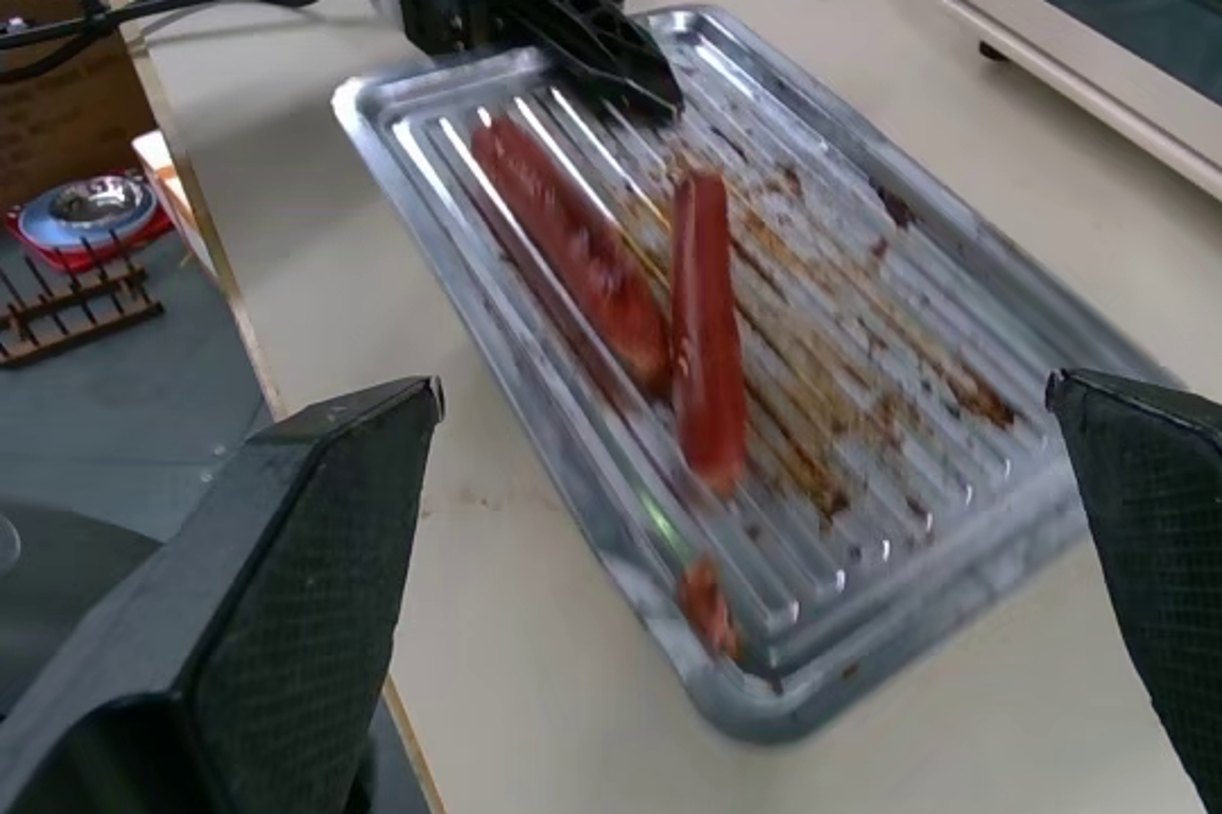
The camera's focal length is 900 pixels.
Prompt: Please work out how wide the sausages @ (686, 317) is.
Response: 1.7 centimetres

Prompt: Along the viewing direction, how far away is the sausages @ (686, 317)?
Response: 22.8 centimetres

